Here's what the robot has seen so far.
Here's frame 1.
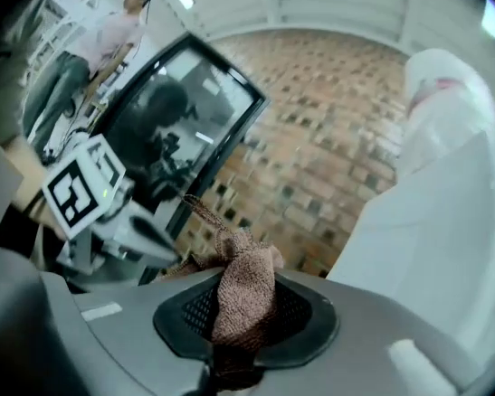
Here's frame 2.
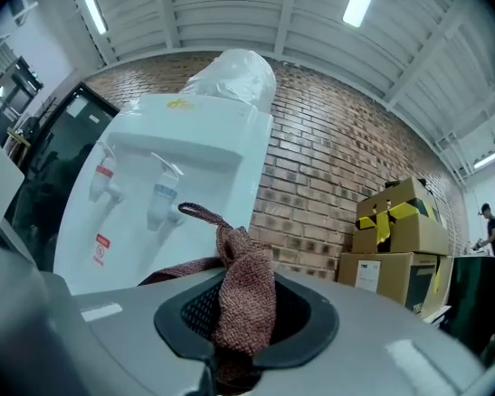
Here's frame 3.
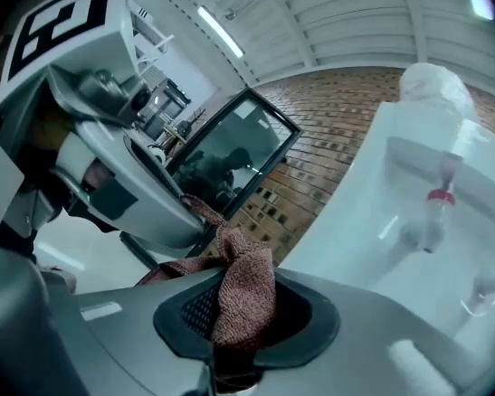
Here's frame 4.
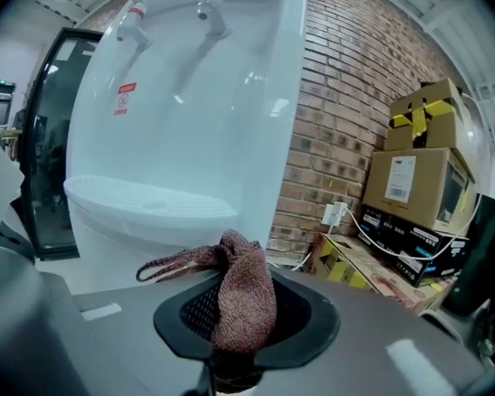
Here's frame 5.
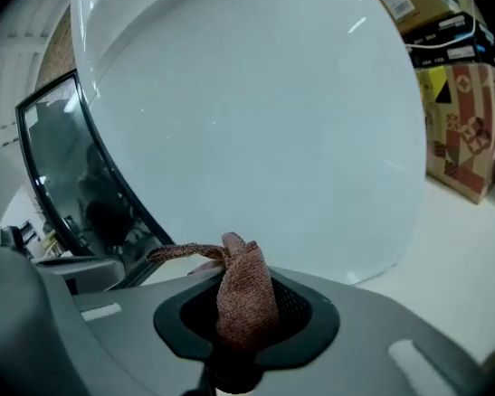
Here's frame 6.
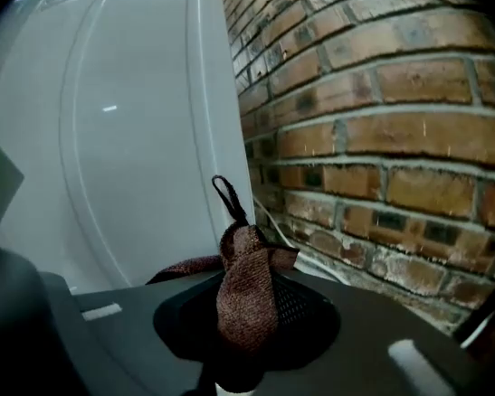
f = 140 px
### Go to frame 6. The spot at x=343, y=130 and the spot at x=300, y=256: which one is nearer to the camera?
the spot at x=343, y=130

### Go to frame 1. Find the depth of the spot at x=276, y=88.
approx. 62.7 cm

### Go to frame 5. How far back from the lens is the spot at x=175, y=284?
approx. 6.7 cm

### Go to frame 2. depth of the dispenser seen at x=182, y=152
approx. 17.6 cm

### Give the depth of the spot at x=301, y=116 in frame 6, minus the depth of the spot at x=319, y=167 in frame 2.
-47.2 cm

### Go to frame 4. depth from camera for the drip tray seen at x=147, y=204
approx. 9.1 cm

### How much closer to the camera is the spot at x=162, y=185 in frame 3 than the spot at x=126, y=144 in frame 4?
4.0 cm

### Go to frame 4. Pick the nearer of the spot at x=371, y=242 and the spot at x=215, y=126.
the spot at x=215, y=126

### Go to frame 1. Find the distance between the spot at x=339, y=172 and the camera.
approx. 41.9 cm

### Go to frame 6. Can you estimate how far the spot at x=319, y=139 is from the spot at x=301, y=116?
approx. 5.0 cm

